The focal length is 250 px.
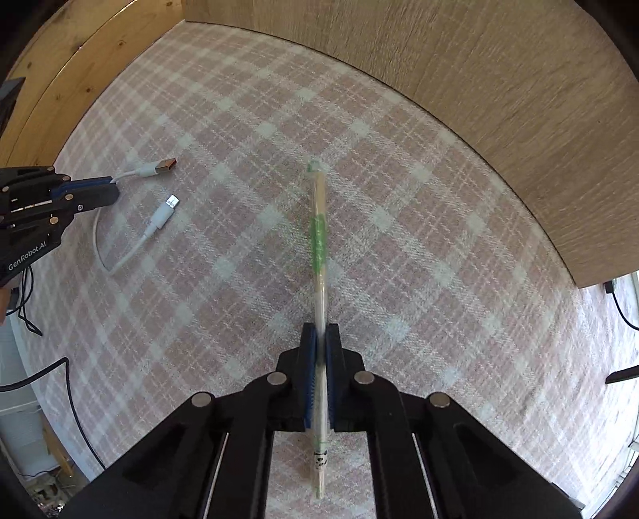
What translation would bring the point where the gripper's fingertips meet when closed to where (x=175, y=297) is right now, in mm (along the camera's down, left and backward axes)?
(-18, 88, 0)

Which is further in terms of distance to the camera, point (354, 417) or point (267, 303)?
point (267, 303)

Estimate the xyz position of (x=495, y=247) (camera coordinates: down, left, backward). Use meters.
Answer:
(-0.012, -0.108, -0.123)

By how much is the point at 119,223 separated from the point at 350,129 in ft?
0.573

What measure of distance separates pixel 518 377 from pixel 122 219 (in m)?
0.304

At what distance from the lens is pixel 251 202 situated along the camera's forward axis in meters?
0.131

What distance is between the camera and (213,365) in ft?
0.411

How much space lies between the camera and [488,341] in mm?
119

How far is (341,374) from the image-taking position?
0.079 meters

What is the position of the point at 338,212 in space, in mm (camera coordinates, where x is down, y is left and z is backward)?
(-29, -10, -128)

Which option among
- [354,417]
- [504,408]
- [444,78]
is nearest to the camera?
[354,417]

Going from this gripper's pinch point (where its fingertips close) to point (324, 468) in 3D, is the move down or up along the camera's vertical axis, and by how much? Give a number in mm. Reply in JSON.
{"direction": "down", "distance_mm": 81}

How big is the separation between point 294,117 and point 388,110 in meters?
0.060

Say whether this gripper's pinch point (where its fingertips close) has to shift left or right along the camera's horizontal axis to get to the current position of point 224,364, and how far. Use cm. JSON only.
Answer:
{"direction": "left", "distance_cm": 5.5}

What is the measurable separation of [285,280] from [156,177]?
119mm

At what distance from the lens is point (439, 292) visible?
0.405 ft

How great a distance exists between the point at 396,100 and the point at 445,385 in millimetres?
182

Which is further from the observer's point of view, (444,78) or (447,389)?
(447,389)

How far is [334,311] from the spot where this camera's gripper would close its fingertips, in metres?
0.015

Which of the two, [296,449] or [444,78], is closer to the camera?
[444,78]

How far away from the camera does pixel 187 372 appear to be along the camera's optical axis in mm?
126

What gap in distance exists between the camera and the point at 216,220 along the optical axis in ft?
0.431

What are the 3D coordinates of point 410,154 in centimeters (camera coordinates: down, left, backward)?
(-6.6, -5.4, -12.8)

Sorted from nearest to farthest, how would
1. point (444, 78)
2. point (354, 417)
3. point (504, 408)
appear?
point (354, 417), point (444, 78), point (504, 408)

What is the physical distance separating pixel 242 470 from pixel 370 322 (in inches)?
3.79

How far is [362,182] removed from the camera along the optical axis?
0.423 feet

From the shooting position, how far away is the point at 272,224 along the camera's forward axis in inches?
5.10
